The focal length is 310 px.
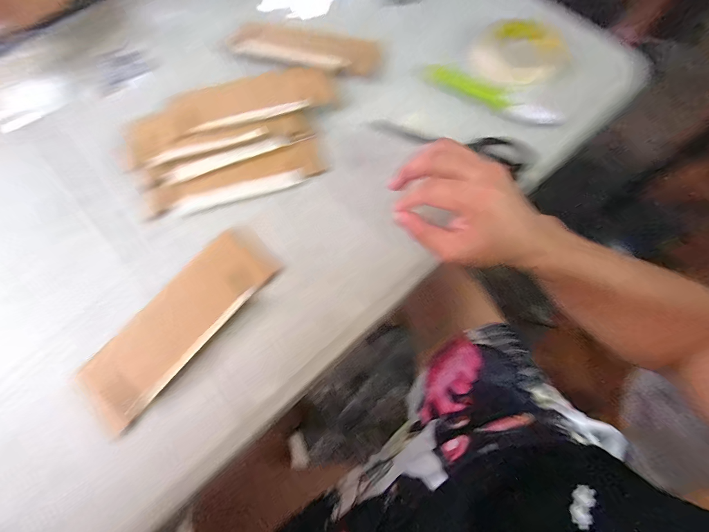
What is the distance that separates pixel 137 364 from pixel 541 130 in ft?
1.613

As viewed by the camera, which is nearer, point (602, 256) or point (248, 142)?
point (602, 256)

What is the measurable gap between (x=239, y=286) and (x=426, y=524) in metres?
0.353

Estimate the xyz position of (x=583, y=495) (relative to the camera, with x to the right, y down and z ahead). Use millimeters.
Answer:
(174, 174, 234)

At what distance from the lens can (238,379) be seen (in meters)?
0.287

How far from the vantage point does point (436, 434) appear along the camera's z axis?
0.444m

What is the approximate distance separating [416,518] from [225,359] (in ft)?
0.999

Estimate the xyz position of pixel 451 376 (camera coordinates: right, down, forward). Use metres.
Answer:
(0.149, 0.172, 0.476)

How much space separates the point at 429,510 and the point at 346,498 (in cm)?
12.2

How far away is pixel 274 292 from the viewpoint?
332 millimetres

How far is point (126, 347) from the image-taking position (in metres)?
0.286

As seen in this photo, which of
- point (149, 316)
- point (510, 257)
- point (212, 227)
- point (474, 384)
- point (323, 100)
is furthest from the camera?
point (474, 384)

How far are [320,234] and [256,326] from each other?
120mm

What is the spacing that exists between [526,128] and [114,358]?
0.491 m

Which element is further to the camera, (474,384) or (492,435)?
(474,384)

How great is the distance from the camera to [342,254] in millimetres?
353

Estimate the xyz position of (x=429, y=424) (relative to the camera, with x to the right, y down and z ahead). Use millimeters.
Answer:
(115, 243, 471)

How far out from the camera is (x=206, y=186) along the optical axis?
346mm

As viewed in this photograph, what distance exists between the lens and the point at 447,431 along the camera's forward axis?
0.438 metres

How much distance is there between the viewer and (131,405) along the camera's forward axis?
0.900 feet

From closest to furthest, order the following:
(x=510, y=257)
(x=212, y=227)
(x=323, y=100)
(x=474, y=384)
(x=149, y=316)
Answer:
(x=510, y=257) → (x=149, y=316) → (x=212, y=227) → (x=323, y=100) → (x=474, y=384)

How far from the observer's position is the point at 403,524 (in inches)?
14.86

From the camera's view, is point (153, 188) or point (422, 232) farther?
point (153, 188)
